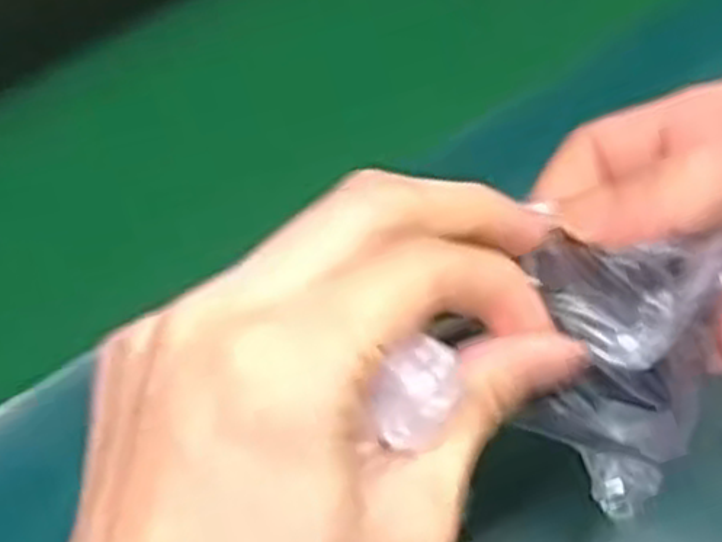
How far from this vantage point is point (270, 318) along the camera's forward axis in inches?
8.46

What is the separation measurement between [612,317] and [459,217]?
0.045 m

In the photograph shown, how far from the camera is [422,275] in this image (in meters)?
0.232

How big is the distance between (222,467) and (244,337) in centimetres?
2.5

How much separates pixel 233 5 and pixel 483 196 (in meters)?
0.280

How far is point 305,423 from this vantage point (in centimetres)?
21.2

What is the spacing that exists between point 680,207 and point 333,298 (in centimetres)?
9.2

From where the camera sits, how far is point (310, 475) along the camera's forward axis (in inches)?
8.34

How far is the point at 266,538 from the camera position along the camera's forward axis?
0.212 meters

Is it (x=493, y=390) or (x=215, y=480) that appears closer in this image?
(x=215, y=480)

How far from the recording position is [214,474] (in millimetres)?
211

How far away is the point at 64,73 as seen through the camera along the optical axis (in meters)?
0.491

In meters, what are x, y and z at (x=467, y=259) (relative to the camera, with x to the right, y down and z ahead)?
(0.024, -0.002, 0.244)

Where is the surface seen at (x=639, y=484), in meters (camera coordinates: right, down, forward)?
(0.076, 0.058, 0.287)

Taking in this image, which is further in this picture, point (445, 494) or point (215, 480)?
point (445, 494)

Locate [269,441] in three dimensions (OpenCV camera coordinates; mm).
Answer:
(-17, 33, 211)

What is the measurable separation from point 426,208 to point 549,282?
0.041m

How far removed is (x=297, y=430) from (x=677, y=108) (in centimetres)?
13.9

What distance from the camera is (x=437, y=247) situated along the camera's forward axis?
239mm

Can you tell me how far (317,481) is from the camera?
212 millimetres
